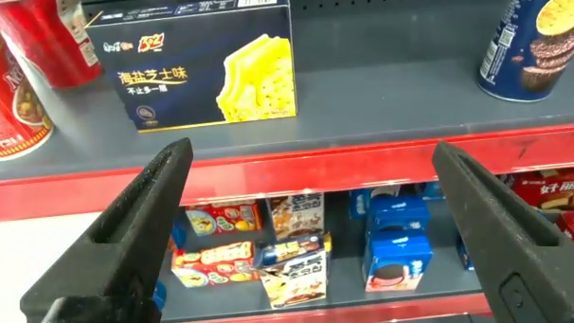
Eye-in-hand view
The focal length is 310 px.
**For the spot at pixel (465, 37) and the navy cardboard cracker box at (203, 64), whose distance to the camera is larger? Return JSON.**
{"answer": "spot at pixel (465, 37)"}

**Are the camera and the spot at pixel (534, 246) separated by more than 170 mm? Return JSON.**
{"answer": false}

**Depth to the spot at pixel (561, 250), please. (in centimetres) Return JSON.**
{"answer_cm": 7.5}

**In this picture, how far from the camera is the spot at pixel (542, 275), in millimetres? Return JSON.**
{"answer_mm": 69}

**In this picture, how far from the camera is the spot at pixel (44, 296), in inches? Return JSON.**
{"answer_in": 2.5}

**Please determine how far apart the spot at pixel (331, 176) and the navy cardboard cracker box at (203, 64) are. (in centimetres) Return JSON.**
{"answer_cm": 14.7}

